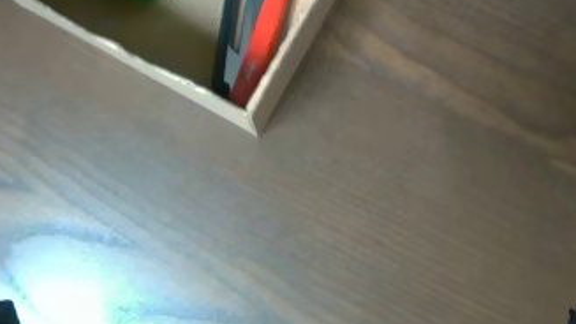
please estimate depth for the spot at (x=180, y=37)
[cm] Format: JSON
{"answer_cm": 39.5}

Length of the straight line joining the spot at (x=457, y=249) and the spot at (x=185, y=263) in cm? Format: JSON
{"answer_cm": 18.2}

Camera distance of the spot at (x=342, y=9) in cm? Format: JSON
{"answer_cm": 39.9}

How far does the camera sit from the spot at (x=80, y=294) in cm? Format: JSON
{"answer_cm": 38.3}

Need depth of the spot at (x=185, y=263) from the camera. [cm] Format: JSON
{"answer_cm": 38.6}

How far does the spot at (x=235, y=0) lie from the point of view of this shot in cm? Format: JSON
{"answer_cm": 38.0}

